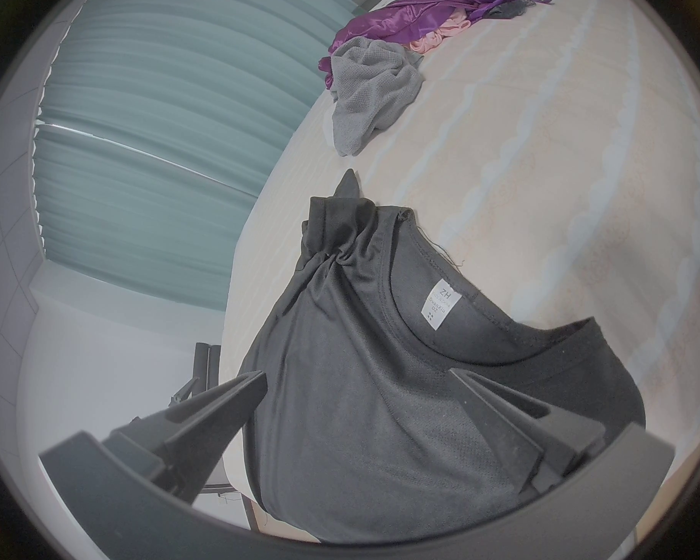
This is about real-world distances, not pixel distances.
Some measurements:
Give an estimate of the distance between the spot at pixel (477, 118) and the spot at pixel (364, 284).
Around 19.9 centimeters.
The spot at pixel (477, 118) is how far from the camera?
Around 13.2 centimeters.
What's the range from the camera to the spot at pixel (298, 164)?
Around 55.9 centimeters.
How far is the spot at pixel (195, 263) from where the picture was taken?
Around 164.6 centimeters.
Answer this for the image: the spot at pixel (263, 193) closer to the camera than the spot at pixel (364, 284)?
No.
dist the spot at pixel (375, 322) to the spot at pixel (298, 164)?
Around 58.7 centimeters.
what depth is the spot at pixel (438, 368) at
Around 12.2 centimeters.
